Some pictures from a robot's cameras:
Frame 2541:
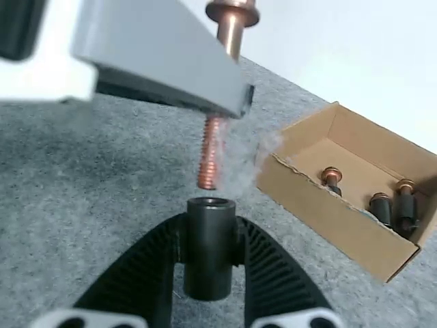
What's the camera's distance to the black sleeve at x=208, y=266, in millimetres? 115 millimetres
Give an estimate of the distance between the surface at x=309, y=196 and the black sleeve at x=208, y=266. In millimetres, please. 168 millimetres
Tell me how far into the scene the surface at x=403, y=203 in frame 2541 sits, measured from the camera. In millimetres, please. 302 millimetres
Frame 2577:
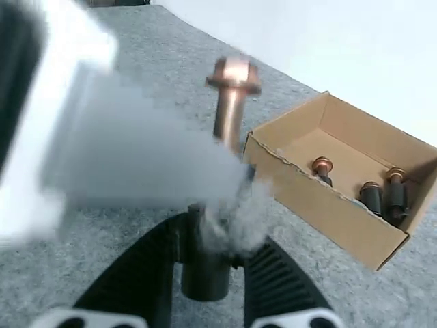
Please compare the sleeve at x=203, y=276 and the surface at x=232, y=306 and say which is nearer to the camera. The sleeve at x=203, y=276
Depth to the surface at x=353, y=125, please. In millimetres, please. 366 millimetres
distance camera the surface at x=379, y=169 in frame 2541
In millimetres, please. 365 millimetres
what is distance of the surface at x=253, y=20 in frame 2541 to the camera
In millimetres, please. 119 millimetres
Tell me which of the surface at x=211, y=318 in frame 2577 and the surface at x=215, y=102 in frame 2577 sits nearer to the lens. The surface at x=211, y=318 in frame 2577
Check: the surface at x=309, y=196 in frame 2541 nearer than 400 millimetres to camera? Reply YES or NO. YES
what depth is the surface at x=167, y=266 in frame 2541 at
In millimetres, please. 96 millimetres
